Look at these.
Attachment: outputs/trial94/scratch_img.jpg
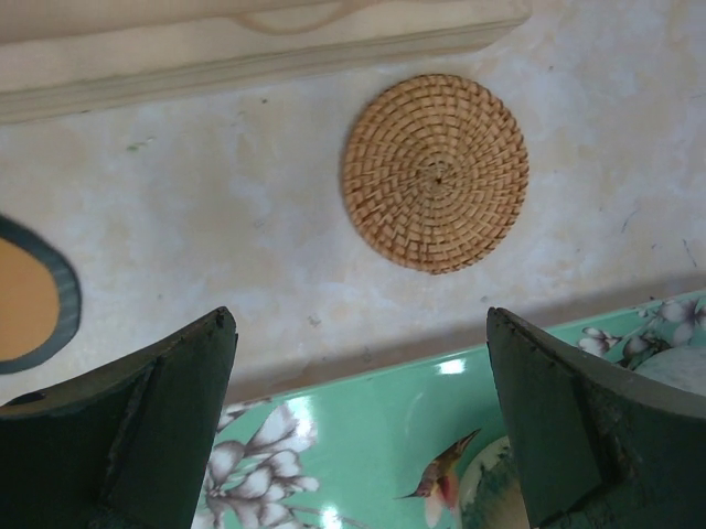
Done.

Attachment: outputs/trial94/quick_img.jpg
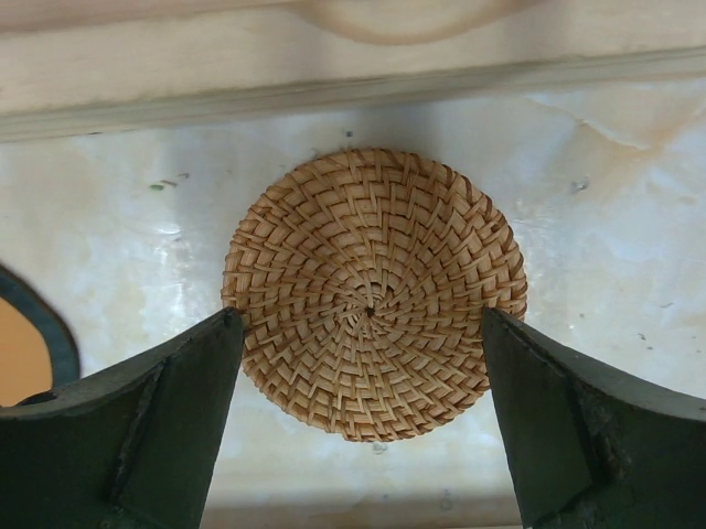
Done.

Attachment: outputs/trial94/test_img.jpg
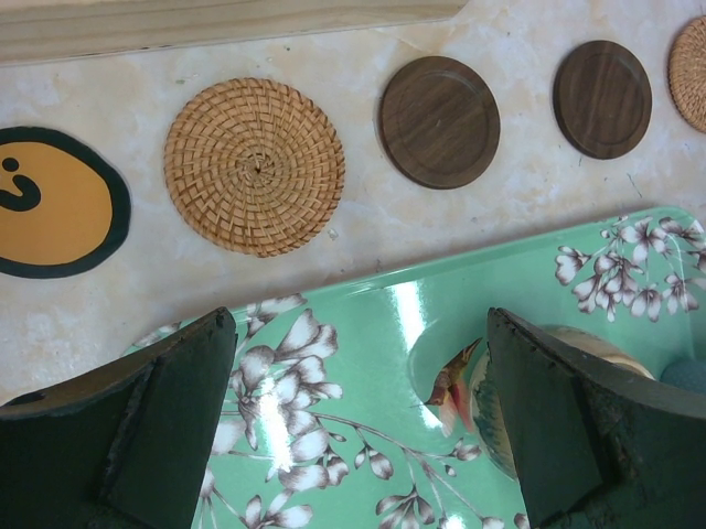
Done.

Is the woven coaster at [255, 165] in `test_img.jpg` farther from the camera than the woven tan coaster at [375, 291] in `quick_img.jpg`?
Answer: Yes.
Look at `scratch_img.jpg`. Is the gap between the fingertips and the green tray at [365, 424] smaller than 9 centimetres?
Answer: No.
